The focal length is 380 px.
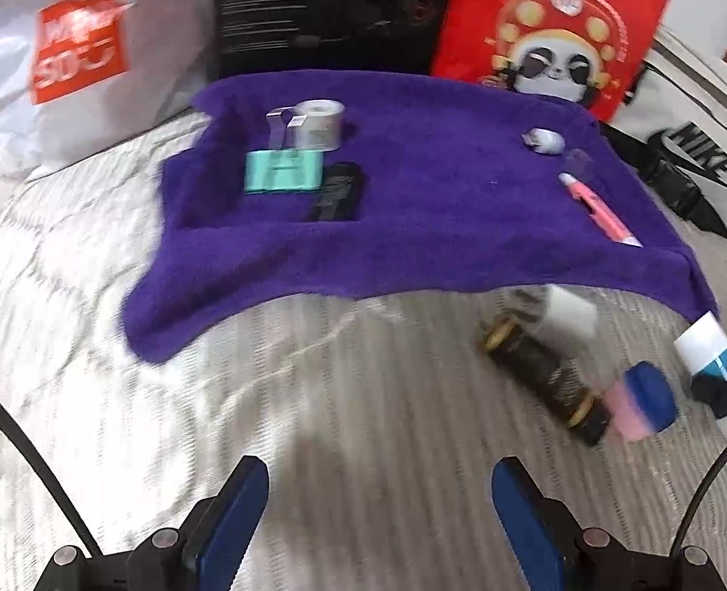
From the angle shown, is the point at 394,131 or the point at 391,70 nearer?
the point at 394,131

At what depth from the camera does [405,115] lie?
30.1 cm

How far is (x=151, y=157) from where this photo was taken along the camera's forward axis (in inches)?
10.30

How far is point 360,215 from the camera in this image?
0.218m

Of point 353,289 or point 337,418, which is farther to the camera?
point 353,289

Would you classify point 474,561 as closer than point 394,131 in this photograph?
Yes

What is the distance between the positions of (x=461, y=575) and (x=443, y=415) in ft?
0.229

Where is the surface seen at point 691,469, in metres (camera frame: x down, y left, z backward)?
(0.092, -0.196, -0.141)

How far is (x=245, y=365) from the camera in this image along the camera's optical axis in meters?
0.162

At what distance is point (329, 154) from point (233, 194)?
79 millimetres

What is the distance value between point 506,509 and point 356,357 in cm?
9.6

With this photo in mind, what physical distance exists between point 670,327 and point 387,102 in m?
0.287

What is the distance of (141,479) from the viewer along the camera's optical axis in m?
0.125

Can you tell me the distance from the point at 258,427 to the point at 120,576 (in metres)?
0.093

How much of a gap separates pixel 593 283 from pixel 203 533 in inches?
9.50

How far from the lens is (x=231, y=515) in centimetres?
7.6

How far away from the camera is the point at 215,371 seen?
159 millimetres

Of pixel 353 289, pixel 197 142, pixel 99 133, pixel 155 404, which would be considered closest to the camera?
pixel 155 404

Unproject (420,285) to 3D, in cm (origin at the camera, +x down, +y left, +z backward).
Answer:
(-0.5, -2.9, -19.0)

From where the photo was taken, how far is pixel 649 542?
11.7 centimetres

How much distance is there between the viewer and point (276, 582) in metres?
0.107

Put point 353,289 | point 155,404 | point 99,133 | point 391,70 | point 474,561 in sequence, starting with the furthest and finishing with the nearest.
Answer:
point 391,70 → point 99,133 → point 353,289 → point 155,404 → point 474,561

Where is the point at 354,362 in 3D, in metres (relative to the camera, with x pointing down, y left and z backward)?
(0.030, 0.004, -0.167)
